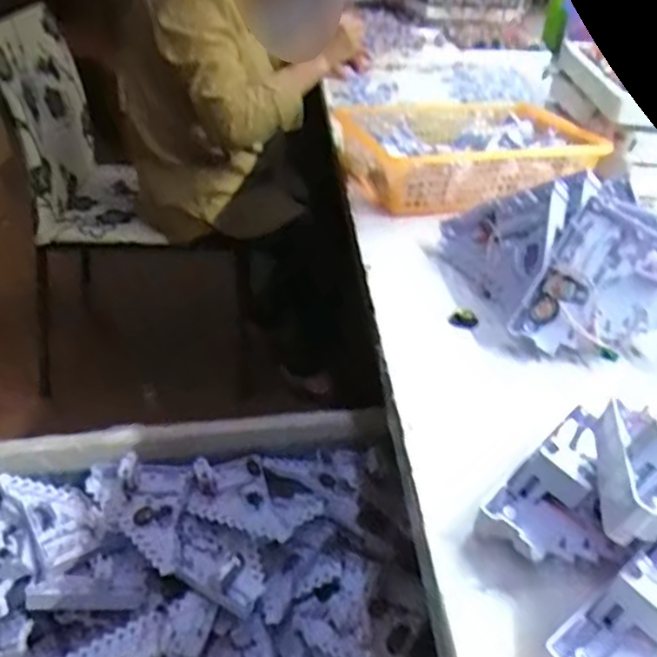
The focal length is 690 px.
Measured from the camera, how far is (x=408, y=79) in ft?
4.987

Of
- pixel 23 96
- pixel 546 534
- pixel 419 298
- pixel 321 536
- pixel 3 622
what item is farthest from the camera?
pixel 23 96

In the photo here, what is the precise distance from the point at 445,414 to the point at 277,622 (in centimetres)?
49.2

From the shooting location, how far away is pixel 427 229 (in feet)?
2.624

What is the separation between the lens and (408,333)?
24.25 inches

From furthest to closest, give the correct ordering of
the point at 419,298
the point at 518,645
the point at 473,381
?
1. the point at 419,298
2. the point at 473,381
3. the point at 518,645

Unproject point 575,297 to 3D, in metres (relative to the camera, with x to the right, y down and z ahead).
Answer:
(0.212, -0.027, 0.592)

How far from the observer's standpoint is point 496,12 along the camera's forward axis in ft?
6.107

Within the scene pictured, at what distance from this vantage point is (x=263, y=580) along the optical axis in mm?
897

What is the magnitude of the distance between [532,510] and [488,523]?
0.105ft

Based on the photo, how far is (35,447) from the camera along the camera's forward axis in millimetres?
946

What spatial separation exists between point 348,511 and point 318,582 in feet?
0.334

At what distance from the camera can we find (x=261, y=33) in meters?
1.364

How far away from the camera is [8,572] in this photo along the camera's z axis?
856 millimetres

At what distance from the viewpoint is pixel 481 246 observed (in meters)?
0.714

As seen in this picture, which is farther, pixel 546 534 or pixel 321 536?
pixel 321 536

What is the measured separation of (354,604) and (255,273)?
96.0cm

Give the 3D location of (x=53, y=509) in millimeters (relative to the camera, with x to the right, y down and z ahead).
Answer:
(-362, 238, 905)

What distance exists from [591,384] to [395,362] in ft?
0.539

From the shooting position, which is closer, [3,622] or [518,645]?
[518,645]

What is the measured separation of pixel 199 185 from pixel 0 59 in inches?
18.09

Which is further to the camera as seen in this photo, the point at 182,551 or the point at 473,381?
the point at 182,551

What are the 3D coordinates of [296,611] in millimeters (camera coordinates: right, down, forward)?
(-41, 369, 898)
